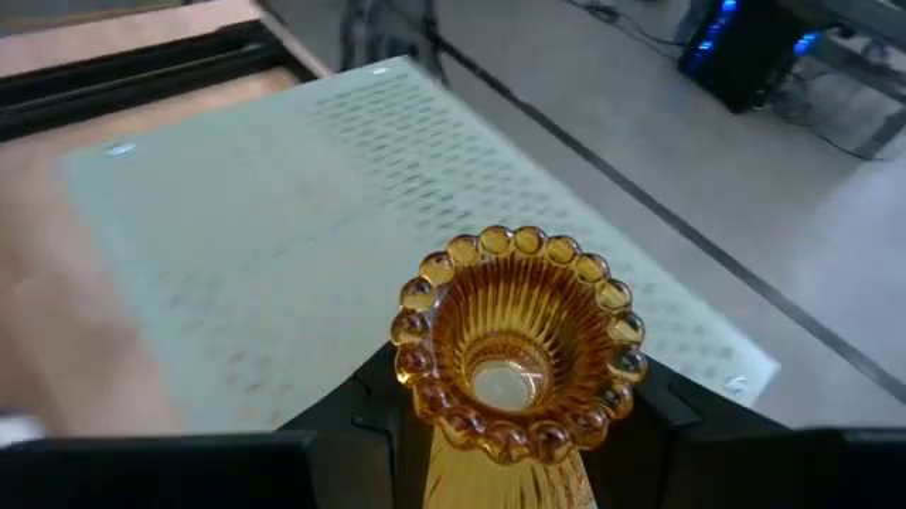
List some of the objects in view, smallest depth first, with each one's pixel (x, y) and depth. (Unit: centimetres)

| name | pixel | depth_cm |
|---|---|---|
| white perforated board | [262, 250] | 22.3 |
| black metal rail | [38, 101] | 44.6 |
| black computer tower | [741, 50] | 215.2 |

